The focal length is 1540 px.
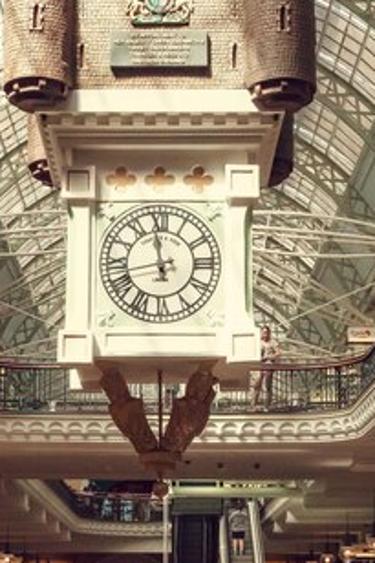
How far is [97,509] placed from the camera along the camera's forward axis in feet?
199

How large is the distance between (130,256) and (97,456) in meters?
22.3

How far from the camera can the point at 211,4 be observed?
8012mm

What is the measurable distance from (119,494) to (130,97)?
4720 centimetres

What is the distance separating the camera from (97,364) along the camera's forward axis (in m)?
8.02

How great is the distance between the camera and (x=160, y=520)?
62.6 m

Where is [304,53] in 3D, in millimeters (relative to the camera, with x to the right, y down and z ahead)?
(597, -1161, 7839)

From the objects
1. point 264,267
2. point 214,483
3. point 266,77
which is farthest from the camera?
point 264,267

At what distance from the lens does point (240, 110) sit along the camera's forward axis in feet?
25.8

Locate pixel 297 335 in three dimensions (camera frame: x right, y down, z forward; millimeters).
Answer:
(4207, 2065, 59324)

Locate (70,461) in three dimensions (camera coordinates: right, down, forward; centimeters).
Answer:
(-236, 362, 3111)

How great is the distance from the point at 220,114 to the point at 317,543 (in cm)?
5529

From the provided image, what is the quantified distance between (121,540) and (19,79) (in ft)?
185

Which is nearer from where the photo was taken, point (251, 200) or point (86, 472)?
point (251, 200)

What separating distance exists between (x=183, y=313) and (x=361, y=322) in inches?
1449

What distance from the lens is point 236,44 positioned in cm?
799

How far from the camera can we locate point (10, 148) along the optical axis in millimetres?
46856

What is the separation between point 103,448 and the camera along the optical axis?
2912 centimetres

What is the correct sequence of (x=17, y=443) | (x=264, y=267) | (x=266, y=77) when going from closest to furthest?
1. (x=266, y=77)
2. (x=17, y=443)
3. (x=264, y=267)

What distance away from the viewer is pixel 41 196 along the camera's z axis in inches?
2119

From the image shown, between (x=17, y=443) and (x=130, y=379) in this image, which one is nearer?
(x=130, y=379)

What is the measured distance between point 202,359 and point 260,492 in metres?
29.8
